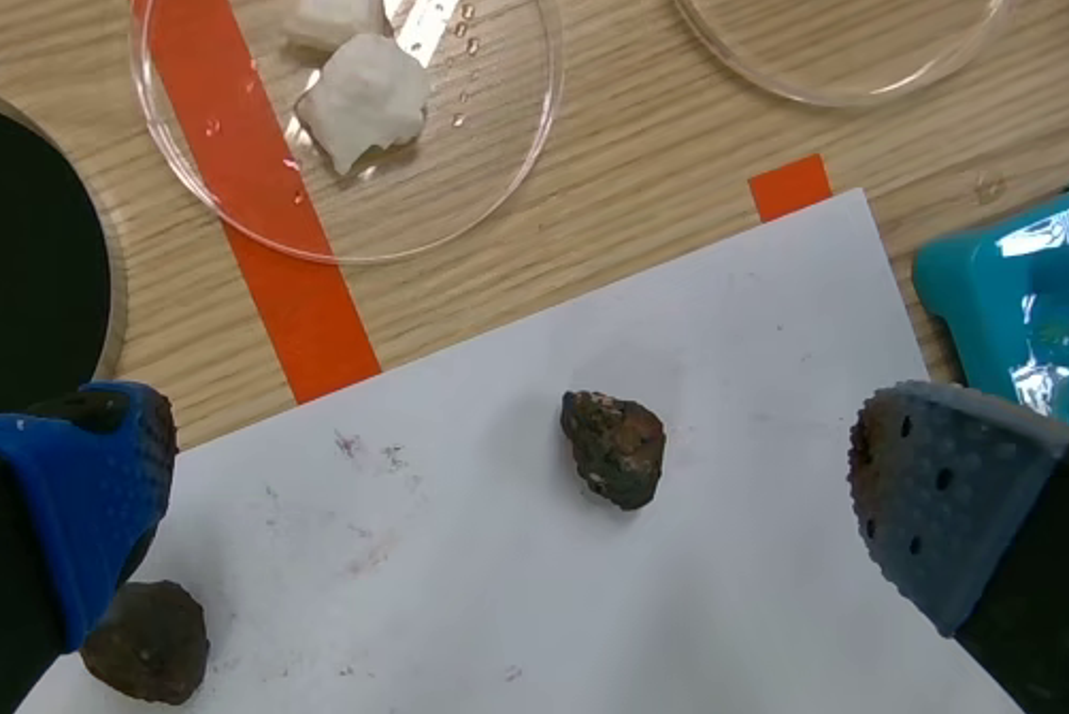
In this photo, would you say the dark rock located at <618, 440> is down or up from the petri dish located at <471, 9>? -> Down.
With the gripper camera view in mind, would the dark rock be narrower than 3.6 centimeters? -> Yes.
